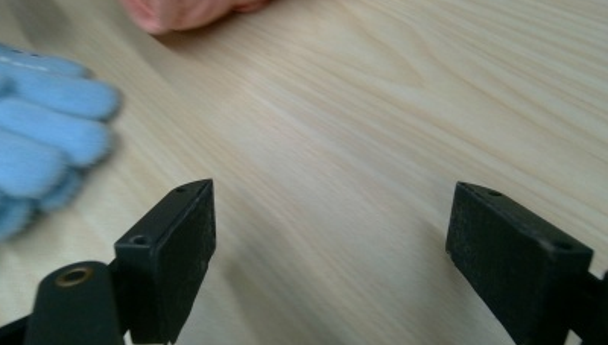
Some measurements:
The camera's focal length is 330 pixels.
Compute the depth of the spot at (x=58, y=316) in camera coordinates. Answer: 0.049 m
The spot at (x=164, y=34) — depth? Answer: 0.165 m
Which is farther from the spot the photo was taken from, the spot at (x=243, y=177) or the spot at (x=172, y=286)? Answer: the spot at (x=243, y=177)
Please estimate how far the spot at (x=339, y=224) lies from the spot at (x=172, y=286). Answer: 0.061 m
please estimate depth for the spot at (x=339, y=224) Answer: 0.114 m
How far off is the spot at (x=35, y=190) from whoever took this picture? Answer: 0.111 m
